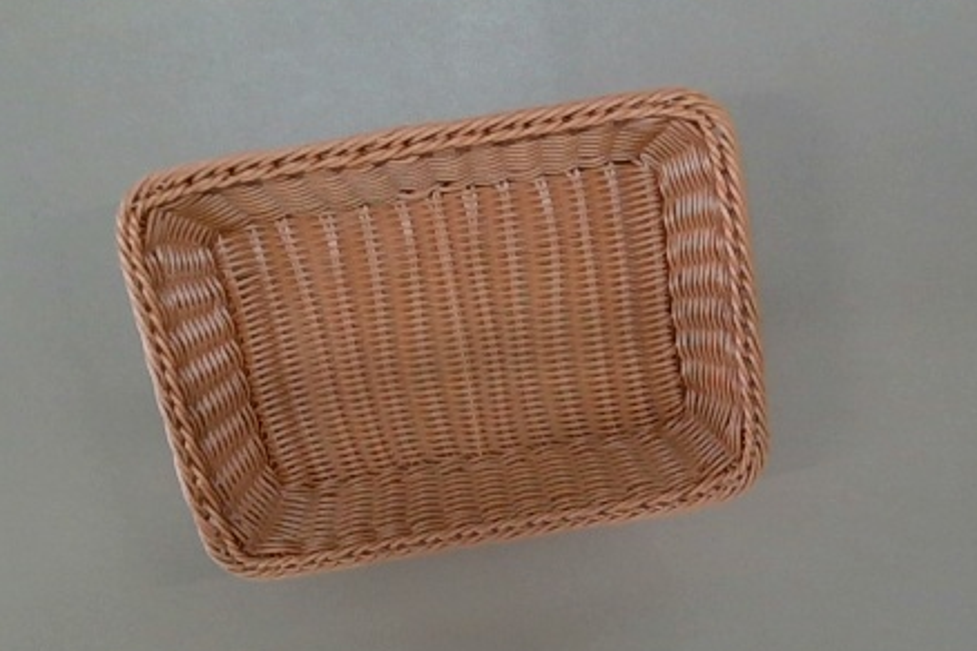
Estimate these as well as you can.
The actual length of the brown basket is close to 34.1 cm.
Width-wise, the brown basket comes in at 24.0 cm.
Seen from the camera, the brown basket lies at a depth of 54.5 cm.
